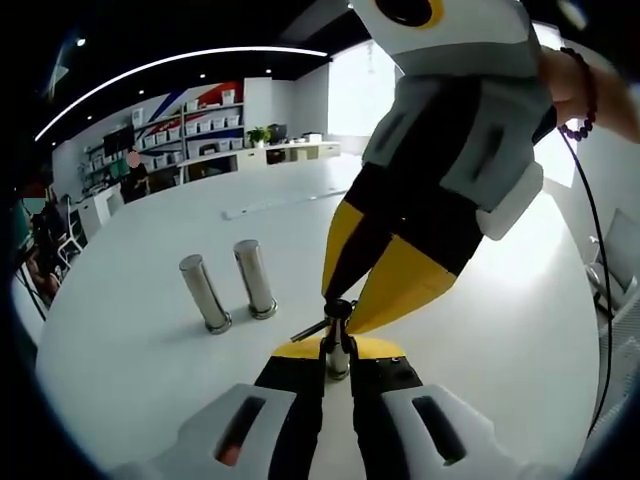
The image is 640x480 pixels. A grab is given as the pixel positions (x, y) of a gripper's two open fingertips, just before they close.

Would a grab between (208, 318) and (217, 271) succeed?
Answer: Yes

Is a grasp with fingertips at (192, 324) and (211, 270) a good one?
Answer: Yes

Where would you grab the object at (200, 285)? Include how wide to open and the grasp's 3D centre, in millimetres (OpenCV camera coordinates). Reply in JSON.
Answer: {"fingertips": [[181, 305], [226, 283]], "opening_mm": 42, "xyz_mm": [-99, 39, 138]}

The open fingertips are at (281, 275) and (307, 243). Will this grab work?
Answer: No

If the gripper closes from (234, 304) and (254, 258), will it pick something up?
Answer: Yes

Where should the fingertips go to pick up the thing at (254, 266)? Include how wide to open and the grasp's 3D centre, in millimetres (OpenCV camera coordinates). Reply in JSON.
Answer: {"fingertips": [[247, 307], [263, 256]], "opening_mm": 65, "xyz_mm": [-61, 28, 159]}

